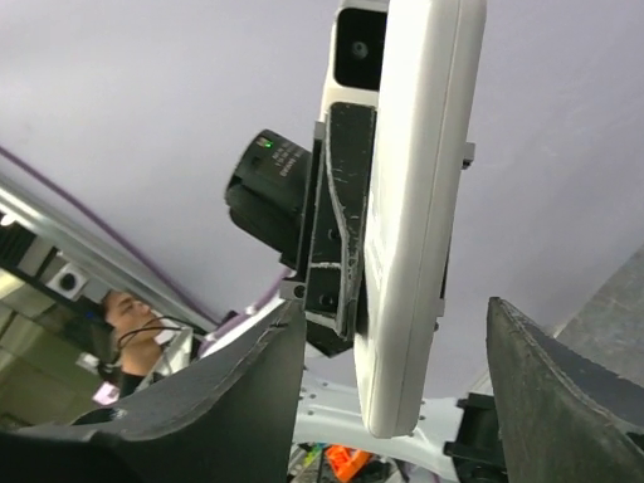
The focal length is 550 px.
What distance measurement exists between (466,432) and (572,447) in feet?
1.437

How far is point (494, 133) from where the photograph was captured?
702 millimetres

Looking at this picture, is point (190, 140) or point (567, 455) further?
point (190, 140)

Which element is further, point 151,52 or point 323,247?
point 151,52

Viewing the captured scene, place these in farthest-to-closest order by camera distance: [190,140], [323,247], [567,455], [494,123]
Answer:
[190,140] > [494,123] > [323,247] > [567,455]

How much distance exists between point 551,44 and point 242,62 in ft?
1.295

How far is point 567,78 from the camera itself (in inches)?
26.17

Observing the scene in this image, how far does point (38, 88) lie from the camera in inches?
30.17

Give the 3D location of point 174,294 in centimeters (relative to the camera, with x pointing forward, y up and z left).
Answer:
(82.6, -7.8, 21.0)

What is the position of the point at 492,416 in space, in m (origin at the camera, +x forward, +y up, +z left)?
(0.473, -0.159, -0.154)

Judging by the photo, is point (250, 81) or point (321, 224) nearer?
point (321, 224)

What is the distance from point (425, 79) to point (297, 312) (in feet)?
0.210

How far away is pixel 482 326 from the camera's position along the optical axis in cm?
79.6

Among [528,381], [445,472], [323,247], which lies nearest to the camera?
[528,381]

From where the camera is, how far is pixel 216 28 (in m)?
0.707

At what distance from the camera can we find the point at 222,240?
0.804m

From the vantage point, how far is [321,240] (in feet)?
0.820

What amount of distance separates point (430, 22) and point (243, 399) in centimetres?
8.9

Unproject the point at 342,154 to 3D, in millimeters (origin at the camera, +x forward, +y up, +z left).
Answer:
(239, 38, -10)

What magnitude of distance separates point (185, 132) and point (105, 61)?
13.0cm

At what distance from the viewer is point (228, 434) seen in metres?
0.085

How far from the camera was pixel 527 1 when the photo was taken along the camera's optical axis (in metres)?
0.644

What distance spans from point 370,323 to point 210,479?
0.093 m
